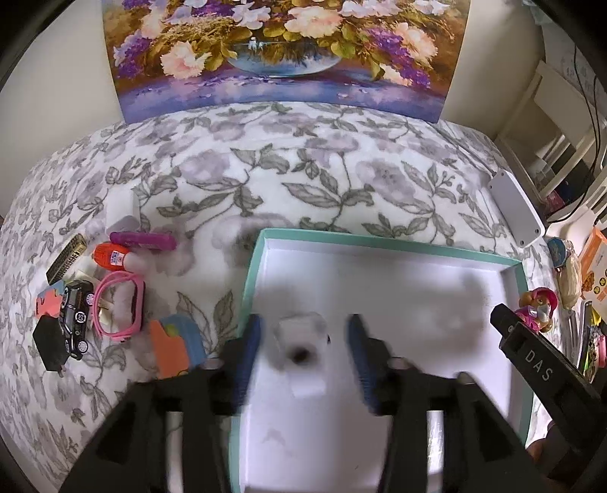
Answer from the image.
The camera is separated from the surface at (203, 138) by 26.4cm.
Of the surface at (236, 193) and the surface at (205, 125), the one nearer the lens is the surface at (236, 193).
The surface at (113, 212) sits 18.5cm from the camera.
